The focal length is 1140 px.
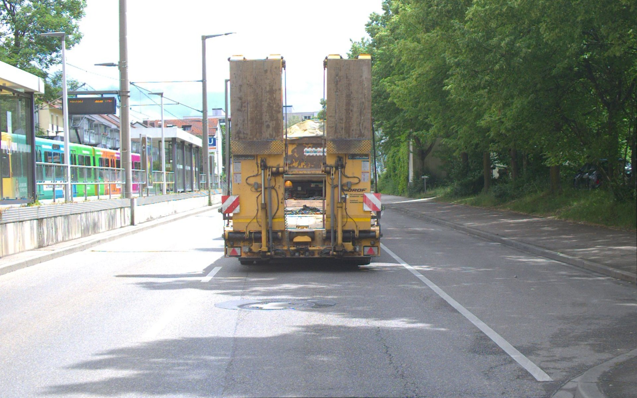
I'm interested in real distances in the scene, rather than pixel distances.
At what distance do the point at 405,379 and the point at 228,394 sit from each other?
1.47 metres

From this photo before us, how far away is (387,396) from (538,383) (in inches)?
52.7

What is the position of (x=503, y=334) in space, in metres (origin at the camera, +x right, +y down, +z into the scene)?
(1.85, 1.38, 11.29)

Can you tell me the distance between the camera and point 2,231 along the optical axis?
64.4 ft

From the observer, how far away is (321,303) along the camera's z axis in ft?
46.9

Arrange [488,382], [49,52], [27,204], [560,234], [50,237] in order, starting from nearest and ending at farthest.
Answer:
[488,382] < [50,237] < [27,204] < [560,234] < [49,52]

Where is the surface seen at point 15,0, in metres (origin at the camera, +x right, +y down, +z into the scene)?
(-18.35, -11.76, 69.21)

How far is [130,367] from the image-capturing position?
938 cm

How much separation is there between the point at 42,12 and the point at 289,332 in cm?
5796

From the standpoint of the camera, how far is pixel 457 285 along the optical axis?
16493mm

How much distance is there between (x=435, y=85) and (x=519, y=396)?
106 feet

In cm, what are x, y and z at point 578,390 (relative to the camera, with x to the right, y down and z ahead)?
(192, 143, 832)

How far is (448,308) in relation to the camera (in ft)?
44.6

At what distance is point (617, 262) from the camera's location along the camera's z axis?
19.2 meters

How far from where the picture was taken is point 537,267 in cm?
1972

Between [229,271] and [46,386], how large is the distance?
415 inches

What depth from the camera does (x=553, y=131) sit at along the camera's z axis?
111 ft

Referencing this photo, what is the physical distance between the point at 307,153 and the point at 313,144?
0.28 meters

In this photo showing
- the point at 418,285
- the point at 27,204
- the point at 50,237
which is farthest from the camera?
the point at 27,204

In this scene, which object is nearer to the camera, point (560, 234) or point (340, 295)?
point (340, 295)

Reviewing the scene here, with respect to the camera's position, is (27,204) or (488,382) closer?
(488,382)

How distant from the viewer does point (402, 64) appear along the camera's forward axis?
49719 mm

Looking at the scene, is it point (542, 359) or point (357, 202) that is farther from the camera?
point (357, 202)
